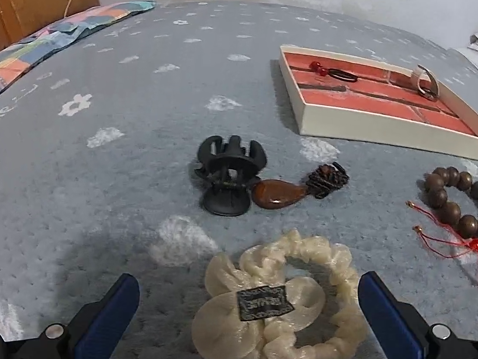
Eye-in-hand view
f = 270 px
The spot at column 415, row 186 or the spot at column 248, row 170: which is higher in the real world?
The one that's higher is the spot at column 248, row 170.
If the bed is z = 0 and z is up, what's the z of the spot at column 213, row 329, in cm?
Measured up from the bed, the spot at column 213, row 329 is at 1.5 centimetres.
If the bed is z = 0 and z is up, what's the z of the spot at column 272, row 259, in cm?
Measured up from the bed, the spot at column 272, row 259 is at 2.4 centimetres.
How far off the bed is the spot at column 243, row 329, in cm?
The spot at column 243, row 329 is 1.6 centimetres above the bed.
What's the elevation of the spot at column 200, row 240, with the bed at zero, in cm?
The spot at column 200, row 240 is 0.0 centimetres above the bed.
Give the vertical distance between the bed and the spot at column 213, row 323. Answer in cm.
The spot at column 213, row 323 is 1.5 centimetres above the bed.
